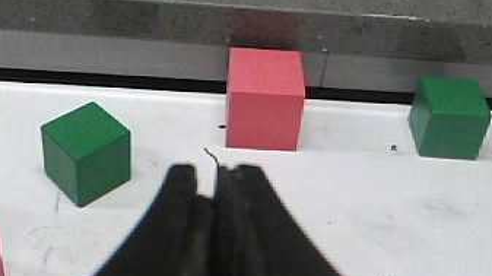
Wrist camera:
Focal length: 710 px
Would you mind estimating how wide the green cube located at (86, 145) is? I need it in millimetres.
72

